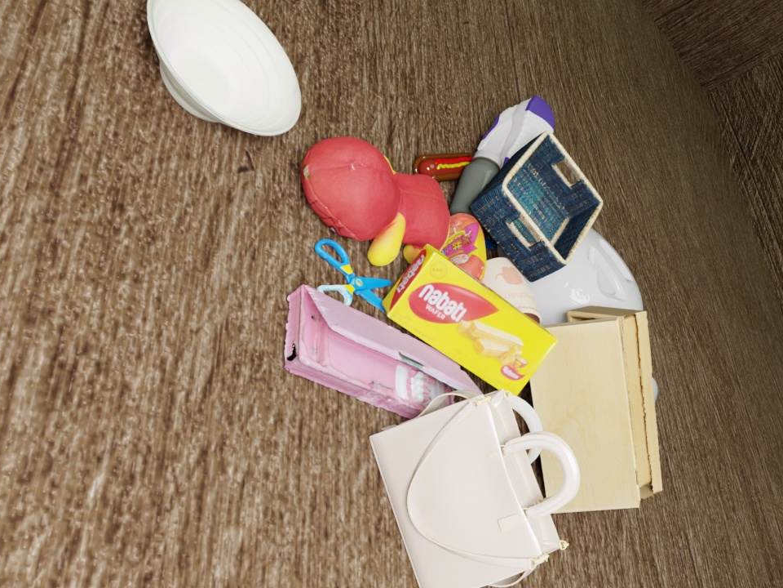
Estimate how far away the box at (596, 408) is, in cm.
99.7
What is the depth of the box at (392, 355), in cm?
79.5
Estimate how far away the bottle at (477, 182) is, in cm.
109.4
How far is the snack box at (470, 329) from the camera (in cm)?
88.5
